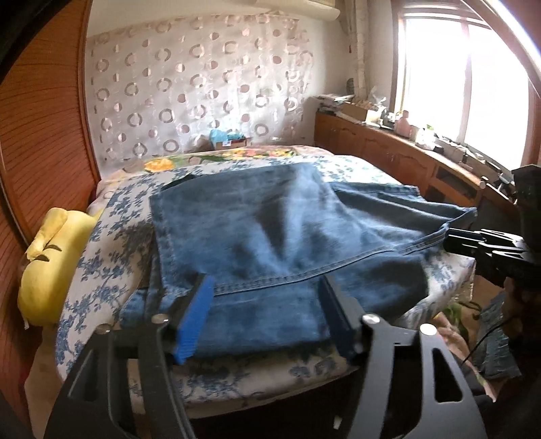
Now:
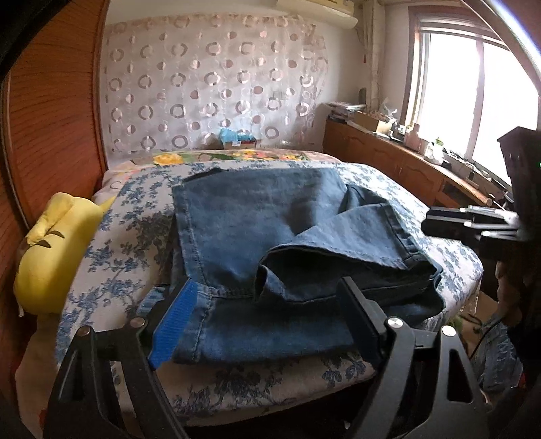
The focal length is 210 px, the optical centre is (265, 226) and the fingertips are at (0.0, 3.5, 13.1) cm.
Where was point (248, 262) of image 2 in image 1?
[219, 262]
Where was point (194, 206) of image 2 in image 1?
[170, 213]
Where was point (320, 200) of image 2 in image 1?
[292, 196]
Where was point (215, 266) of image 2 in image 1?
[187, 268]
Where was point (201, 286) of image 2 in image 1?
[171, 288]
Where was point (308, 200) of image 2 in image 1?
[280, 197]
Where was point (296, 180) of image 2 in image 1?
[268, 178]
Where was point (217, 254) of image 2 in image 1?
[191, 256]
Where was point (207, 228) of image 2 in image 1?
[183, 233]
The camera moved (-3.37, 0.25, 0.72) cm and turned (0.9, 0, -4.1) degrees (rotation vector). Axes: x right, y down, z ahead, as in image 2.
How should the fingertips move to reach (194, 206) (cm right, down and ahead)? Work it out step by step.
In image 1: (170, 213)
Lens distortion: too large to triangulate
Estimated depth ≈ 23.5 cm
Right of the camera ≈ -8.3 cm
Down from the camera ≈ -2.3 cm
Offset = (right, down, depth) − fingertips = (-8.3, -2.3, 23.5) − (0.0, 3.5, 13.1) = (-8.3, -5.8, 10.4) cm
If I closed now, would that point be between the fingertips? no
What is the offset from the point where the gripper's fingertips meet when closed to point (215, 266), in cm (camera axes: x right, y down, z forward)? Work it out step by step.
In image 1: (187, 268)
Lens distortion: too large to triangulate
Estimated depth ≈ 18.7 cm
Right of the camera ≈ -4.6 cm
Down from the camera ≈ 3.7 cm
Offset = (right, down, depth) − fingertips = (-4.6, 3.7, 18.7) − (0.0, 3.5, 13.1) = (-4.6, 0.2, 5.6) cm
If I closed now, would that point be between the fingertips? no
